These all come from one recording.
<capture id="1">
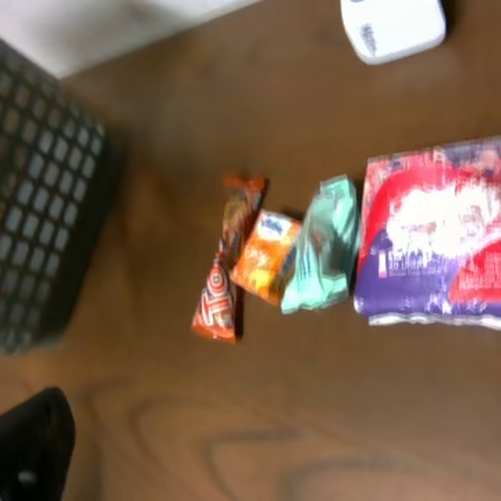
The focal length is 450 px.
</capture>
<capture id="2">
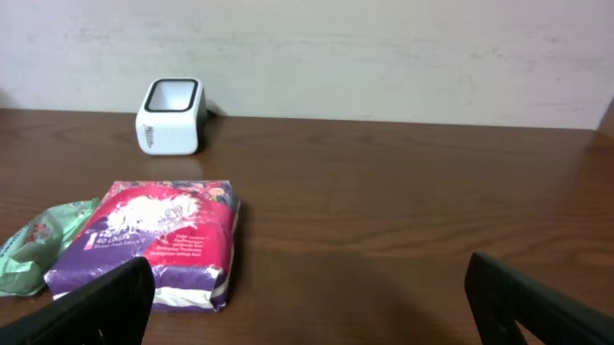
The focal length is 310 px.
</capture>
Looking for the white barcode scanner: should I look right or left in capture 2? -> left
